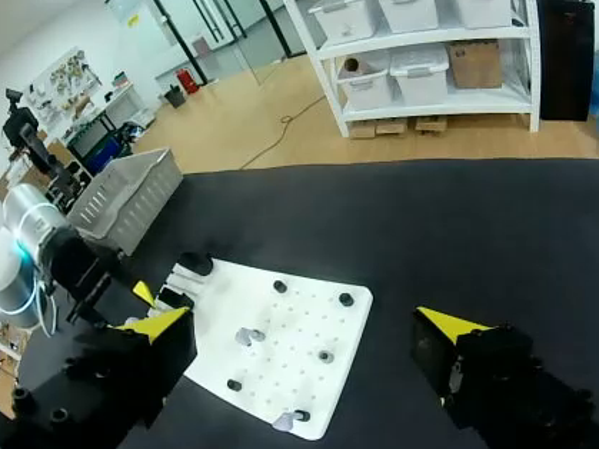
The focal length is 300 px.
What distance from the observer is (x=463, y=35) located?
1.013m

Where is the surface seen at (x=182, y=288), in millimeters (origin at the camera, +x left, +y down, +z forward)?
(166, 91, 401)

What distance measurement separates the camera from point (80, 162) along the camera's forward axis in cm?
307.9

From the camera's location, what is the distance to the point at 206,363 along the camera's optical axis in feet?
1.009

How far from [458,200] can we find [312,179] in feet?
0.702

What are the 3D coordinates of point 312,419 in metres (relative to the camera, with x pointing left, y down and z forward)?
(-0.009, 0.173, 0.227)

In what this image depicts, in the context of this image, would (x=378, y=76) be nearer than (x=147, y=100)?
Yes

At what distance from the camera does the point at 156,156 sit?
63.0 centimetres

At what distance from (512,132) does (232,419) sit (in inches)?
67.26

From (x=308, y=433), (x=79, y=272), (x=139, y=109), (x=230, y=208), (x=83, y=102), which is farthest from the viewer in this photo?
(x=139, y=109)

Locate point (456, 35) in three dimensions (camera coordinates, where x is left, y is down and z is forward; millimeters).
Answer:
(-703, -851, 1031)

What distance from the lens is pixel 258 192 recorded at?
1.579 feet

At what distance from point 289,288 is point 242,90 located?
3.313 meters

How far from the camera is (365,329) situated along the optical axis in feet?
0.885

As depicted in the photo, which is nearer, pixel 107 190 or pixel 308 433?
pixel 308 433

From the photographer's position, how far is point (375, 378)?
236 mm

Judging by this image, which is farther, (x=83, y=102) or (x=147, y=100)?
(x=147, y=100)

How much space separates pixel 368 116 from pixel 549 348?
1.626m

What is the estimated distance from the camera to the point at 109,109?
366.1cm

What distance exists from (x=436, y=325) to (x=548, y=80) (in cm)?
171.1

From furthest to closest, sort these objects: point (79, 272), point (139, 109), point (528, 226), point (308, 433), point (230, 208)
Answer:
point (139, 109)
point (230, 208)
point (79, 272)
point (528, 226)
point (308, 433)

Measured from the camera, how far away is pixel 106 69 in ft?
11.513

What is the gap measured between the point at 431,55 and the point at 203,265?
153.3 centimetres
